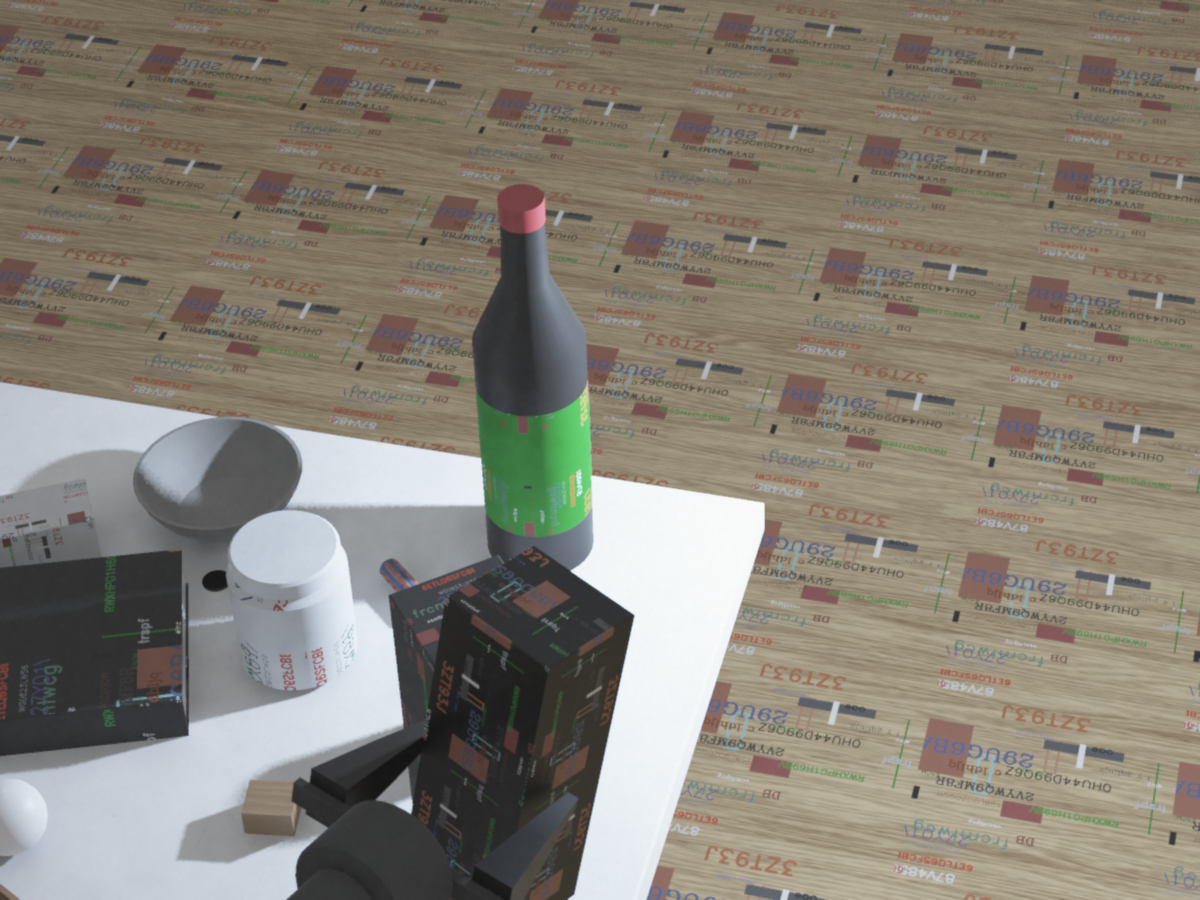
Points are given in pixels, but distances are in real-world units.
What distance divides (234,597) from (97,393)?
1393 mm

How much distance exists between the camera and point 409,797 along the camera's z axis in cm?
168.5

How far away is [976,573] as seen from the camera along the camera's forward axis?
2.79 metres

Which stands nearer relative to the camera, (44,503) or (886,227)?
(44,503)

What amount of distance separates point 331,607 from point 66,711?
0.18 meters

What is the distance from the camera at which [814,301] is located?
314.8 centimetres

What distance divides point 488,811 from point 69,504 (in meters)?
0.65

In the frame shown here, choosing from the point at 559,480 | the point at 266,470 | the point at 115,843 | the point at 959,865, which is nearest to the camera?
the point at 115,843

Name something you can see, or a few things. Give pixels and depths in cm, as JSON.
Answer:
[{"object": "box", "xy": [520, 713], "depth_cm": 125.1}, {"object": "bowl", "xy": [217, 476], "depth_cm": 191.5}]

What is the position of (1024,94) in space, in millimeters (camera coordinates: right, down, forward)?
(563, -472, 3466)

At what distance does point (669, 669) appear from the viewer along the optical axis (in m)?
1.76

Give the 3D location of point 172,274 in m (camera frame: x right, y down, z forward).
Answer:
(-0.527, -0.216, 3.223)

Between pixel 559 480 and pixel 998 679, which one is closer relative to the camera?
pixel 559 480

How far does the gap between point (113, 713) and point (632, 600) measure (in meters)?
0.36

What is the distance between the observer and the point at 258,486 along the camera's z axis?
190.7 cm

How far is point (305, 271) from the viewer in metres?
3.22

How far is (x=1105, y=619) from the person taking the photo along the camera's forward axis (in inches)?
107.67

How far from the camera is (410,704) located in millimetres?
1554
